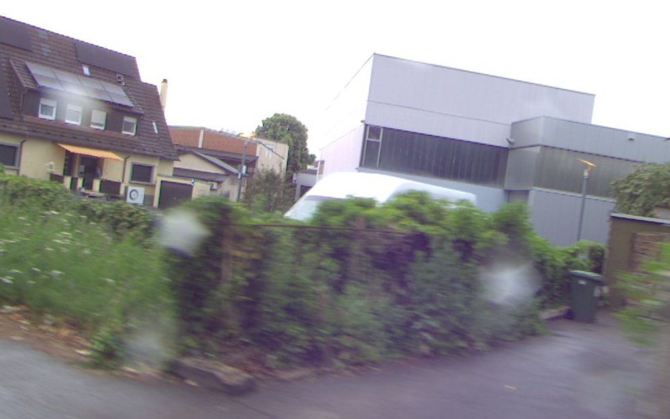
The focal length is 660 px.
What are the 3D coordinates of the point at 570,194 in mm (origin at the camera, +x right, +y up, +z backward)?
(15704, 979, -42963)

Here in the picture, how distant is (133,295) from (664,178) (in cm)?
2284

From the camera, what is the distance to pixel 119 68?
50327 millimetres

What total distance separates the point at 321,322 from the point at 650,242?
1284cm

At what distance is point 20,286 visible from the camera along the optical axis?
694 centimetres

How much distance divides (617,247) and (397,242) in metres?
11.0

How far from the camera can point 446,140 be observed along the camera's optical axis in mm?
47454

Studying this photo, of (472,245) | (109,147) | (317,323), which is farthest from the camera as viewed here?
(109,147)

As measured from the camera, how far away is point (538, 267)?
1221cm

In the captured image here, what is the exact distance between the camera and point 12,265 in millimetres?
7431

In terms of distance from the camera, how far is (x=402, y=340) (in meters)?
7.41

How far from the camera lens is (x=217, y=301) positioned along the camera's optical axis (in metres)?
5.40

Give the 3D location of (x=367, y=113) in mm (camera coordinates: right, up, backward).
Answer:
(2389, 6526, -46723)

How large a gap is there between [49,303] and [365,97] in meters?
42.6

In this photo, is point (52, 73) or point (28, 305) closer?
point (28, 305)

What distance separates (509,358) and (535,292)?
15.1 ft

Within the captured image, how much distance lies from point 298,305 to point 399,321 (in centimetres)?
169

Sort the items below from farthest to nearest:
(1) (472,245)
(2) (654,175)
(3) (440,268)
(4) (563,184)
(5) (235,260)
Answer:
(4) (563,184) → (2) (654,175) → (1) (472,245) → (3) (440,268) → (5) (235,260)

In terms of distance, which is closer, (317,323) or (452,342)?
(317,323)

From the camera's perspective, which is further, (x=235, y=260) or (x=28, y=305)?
(x=28, y=305)

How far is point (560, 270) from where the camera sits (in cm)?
1364

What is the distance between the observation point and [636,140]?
43190 mm

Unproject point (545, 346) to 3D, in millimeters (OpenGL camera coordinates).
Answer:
(3279, -2042, -10038)
